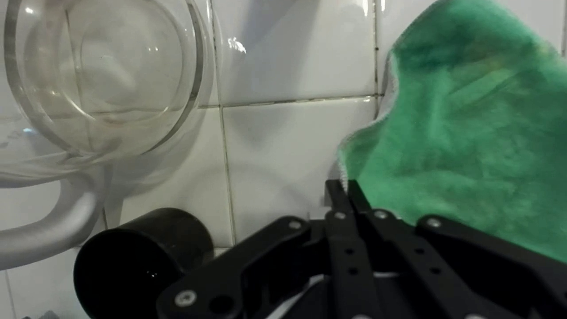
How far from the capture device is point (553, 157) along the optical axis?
0.206 metres

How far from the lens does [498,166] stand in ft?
0.705

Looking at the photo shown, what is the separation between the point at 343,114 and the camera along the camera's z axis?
231mm

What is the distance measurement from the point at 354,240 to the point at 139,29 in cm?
22.4

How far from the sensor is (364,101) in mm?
227

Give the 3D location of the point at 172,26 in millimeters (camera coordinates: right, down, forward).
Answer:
(-82, -99, 236)

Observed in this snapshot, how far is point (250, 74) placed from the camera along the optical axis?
23.7 cm

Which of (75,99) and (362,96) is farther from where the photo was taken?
(75,99)

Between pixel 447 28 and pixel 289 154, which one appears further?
pixel 289 154

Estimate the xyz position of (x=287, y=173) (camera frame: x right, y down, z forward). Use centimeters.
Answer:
(0.1, 0.9, 24.4)

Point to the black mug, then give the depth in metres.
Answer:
[145,261], 0.270 metres

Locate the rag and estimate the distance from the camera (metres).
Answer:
(464, 145), 0.215 metres

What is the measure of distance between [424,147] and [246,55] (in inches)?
5.50

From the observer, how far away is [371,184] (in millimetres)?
224

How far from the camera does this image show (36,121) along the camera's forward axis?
10.24 inches

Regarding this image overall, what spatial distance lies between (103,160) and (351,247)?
20.7 centimetres

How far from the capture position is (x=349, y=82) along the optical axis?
0.227 metres

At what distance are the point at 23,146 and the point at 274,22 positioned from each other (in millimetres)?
235

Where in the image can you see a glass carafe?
(102,75)
